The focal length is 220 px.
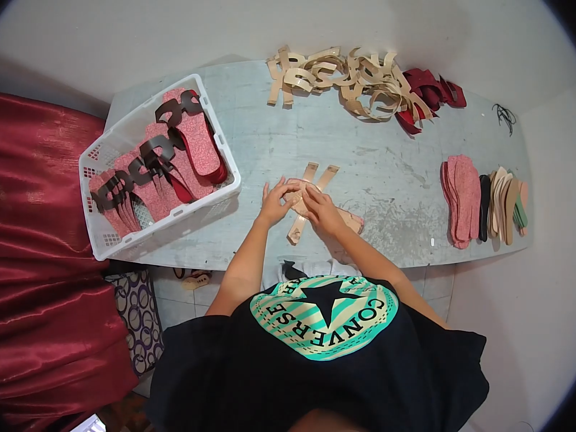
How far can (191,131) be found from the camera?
44.2cm

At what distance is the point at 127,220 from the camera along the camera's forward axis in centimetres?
53.1

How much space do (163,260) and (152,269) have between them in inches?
38.78

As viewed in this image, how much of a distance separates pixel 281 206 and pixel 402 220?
35.4 cm

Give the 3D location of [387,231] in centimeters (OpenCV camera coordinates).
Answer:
(28.5, 4.4, 58.8)

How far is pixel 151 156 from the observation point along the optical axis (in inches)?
18.53

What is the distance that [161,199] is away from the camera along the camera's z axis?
526 millimetres

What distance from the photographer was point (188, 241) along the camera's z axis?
23.08 inches

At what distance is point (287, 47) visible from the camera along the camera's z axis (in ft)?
1.791

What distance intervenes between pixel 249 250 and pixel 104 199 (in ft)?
1.471

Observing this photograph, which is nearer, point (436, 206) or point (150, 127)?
point (150, 127)

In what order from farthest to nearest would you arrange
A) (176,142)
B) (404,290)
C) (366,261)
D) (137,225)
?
(137,225), (176,142), (366,261), (404,290)

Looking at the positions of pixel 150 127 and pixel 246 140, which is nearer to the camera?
pixel 150 127

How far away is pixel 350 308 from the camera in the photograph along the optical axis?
240 millimetres

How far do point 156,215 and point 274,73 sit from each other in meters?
0.566

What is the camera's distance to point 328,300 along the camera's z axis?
0.871ft

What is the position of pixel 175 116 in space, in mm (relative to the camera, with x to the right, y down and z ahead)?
(-256, -230, 424)

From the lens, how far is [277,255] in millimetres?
576

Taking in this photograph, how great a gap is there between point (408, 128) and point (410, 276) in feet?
3.831

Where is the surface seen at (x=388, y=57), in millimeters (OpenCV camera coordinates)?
(321, -492, 508)

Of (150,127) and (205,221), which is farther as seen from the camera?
(205,221)

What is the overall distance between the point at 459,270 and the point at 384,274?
1.463m

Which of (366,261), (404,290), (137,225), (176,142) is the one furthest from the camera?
(137,225)
